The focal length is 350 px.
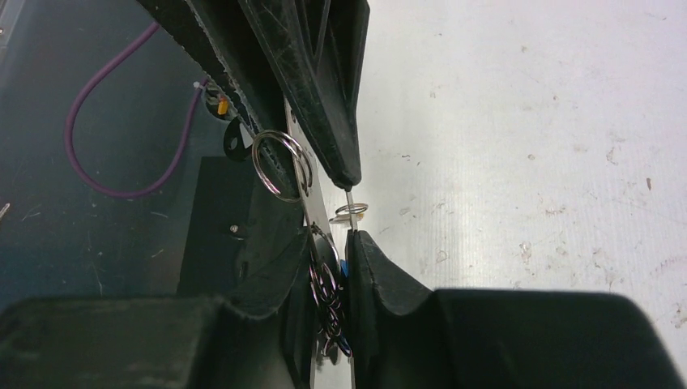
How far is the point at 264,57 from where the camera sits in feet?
0.350

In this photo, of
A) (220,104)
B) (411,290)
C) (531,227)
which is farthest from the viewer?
(220,104)

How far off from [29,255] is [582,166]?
0.639 m

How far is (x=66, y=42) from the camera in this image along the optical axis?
526 mm

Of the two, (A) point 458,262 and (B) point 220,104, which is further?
(B) point 220,104

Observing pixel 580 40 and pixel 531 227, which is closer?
pixel 531 227

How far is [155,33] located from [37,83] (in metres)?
0.191

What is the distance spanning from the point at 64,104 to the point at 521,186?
602 millimetres

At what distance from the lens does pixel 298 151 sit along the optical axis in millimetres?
108

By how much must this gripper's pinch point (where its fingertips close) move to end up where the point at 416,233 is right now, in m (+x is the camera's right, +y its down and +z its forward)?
(0.080, 0.023, 0.213)

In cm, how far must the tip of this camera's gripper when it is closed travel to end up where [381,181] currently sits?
24.3

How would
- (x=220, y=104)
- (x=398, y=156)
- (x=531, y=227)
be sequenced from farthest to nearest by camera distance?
(x=220, y=104)
(x=398, y=156)
(x=531, y=227)

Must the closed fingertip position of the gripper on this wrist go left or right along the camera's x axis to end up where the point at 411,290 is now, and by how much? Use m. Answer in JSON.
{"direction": "right", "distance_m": 0.020}

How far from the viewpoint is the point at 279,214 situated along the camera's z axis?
388mm

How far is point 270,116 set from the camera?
0.345 ft

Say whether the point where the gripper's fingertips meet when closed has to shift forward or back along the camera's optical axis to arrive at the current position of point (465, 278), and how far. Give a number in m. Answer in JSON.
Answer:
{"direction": "forward", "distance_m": 0.193}

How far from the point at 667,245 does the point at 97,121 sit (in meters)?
0.666

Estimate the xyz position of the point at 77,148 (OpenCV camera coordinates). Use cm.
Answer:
(-35.1, -6.0, 46.3)

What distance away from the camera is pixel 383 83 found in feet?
1.385

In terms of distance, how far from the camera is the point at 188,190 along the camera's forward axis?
41.6cm

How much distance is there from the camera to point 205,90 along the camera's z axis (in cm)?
44.8

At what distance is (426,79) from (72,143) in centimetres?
47.0

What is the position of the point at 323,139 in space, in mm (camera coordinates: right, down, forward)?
(-5, -16, 102)

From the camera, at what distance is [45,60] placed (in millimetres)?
522

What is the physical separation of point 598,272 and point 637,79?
0.220 meters

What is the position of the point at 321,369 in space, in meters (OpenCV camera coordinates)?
(-0.019, 0.169, 0.338)
